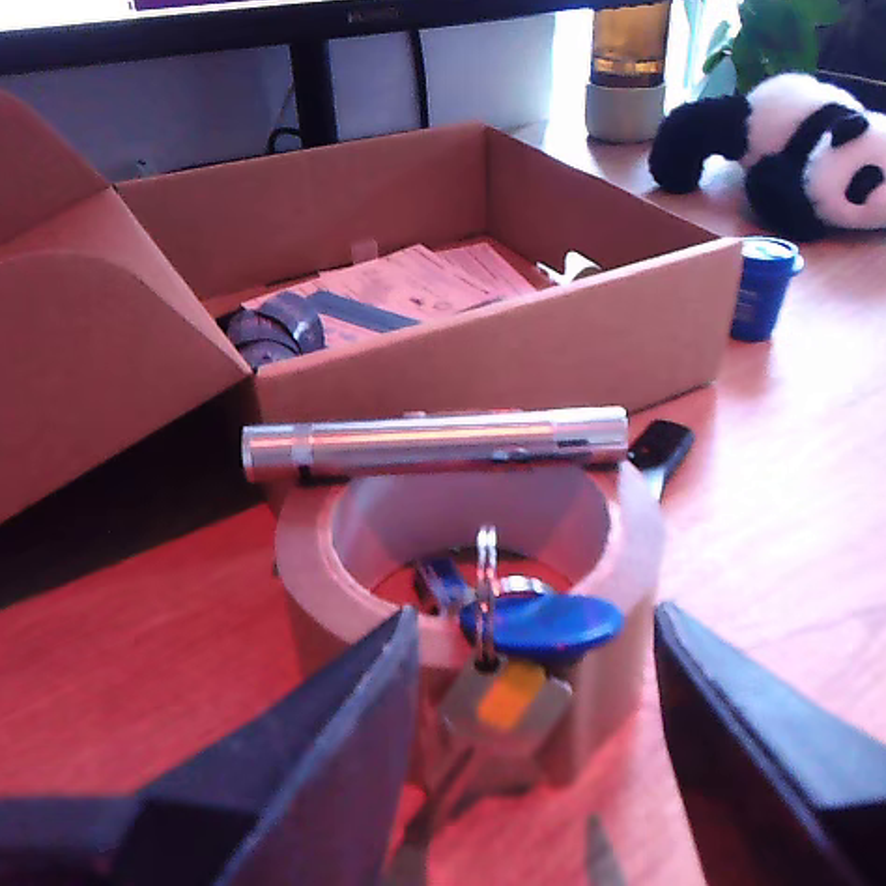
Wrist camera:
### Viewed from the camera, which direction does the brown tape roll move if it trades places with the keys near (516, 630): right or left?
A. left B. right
B.

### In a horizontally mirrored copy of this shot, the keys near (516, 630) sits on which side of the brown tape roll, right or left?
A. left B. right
A.

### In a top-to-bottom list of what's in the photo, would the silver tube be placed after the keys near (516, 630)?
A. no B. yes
A.

